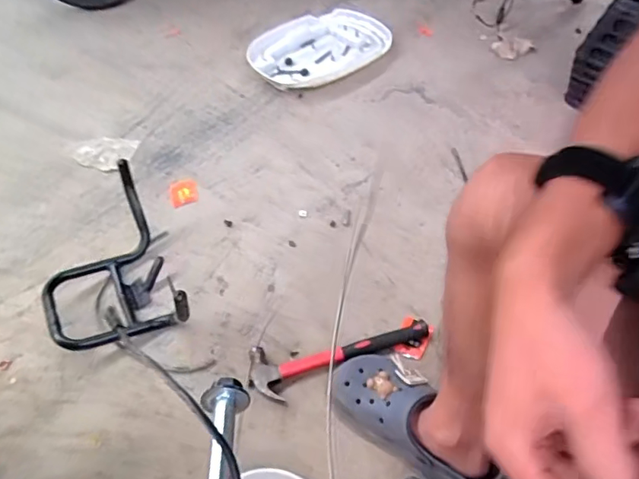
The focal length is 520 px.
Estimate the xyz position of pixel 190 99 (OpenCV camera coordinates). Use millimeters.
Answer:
(-313, -341, 1305)

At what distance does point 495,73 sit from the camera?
4.060 ft

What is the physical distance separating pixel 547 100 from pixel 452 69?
0.24 m

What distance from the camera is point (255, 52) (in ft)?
4.42

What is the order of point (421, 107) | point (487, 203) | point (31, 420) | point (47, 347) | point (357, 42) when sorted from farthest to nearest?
point (357, 42), point (421, 107), point (47, 347), point (31, 420), point (487, 203)

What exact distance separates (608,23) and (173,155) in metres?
0.95

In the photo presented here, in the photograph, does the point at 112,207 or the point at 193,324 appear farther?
the point at 112,207

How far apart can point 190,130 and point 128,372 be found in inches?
23.73

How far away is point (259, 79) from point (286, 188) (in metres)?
0.40

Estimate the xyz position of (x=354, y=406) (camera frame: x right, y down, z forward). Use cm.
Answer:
(4.9, 22.8, 71.3)

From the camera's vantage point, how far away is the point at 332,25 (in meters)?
1.43

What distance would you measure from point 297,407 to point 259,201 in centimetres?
43.9

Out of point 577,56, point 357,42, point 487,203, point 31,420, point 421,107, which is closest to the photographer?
point 487,203

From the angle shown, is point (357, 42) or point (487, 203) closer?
point (487, 203)

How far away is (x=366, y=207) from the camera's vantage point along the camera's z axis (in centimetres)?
101.1

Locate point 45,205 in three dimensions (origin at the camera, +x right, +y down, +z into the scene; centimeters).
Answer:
(-56.0, -6.9, 112.0)

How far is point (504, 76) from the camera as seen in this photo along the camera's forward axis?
122.5cm

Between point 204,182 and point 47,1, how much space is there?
1.04 meters

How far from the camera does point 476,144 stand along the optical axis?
1117mm

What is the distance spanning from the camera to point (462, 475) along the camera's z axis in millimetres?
648

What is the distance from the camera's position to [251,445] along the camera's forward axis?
0.75m

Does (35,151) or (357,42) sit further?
(357,42)

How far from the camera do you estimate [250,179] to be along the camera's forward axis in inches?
43.43
